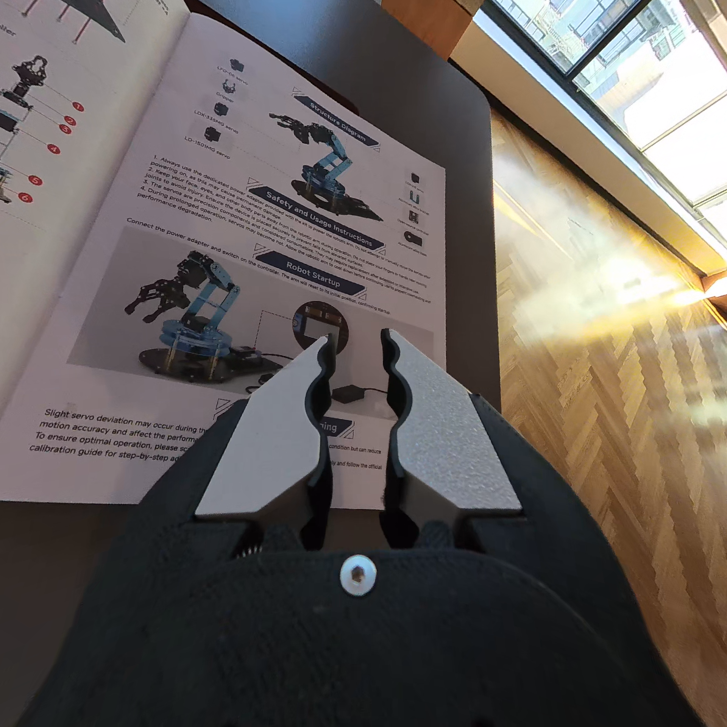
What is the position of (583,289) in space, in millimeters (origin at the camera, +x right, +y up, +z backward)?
(1891, 636, -2620)

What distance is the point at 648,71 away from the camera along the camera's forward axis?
256.6 cm

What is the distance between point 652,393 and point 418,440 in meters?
3.690

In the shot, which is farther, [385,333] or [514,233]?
[514,233]

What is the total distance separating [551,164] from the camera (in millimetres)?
2966

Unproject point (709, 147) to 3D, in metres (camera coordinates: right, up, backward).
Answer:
(3.403, 2.124, -3.004)

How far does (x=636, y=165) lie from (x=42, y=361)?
183.37 inches

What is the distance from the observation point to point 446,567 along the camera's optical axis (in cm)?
5.1

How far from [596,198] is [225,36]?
14.206 ft

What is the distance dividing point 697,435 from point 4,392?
4.446m

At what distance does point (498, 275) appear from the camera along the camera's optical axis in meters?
2.090

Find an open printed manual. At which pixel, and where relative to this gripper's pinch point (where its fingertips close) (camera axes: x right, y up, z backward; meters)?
(244,244), offset (-0.065, 0.053, -0.017)

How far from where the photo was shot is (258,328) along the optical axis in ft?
0.530

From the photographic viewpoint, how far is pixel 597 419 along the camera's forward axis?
221.0cm

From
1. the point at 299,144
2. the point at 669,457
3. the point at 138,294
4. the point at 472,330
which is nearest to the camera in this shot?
the point at 138,294

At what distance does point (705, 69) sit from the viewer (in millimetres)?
2497

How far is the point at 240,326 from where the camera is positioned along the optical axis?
0.517ft
